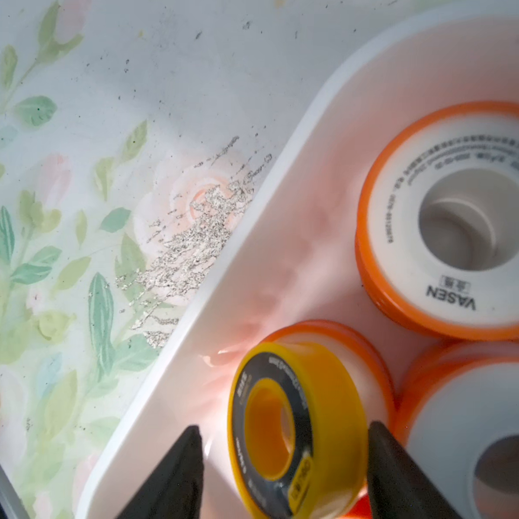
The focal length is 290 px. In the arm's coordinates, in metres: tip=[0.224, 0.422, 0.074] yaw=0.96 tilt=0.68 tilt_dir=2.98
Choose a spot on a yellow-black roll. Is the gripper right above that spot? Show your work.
Yellow-black roll: pixel (297, 422)
Spot straight below the gripper: (277, 435)
Gap right in the image ≈ 0.010 m
Gap up in the image ≈ 0.008 m
Image right, in the arm's axes = (cos(yaw), sin(yaw)) = (cos(0.96), sin(0.96)) = (0.574, 0.819)
Image up, in the arm's axes = (-sin(yaw), cos(yaw)) = (-0.819, 0.574)
Move = gap right × image right + gap up × image up = 0.010 × (0.574, 0.819) + 0.008 × (-0.819, 0.574) = (-0.001, 0.013) m
New position = tip + move = (0.224, 0.422) + (-0.001, 0.013) = (0.223, 0.435) m
Length of the move = √((-0.001)² + 0.013²) = 0.013 m
Lined up (within 0.02 m)? 0.013 < 0.02, so yes
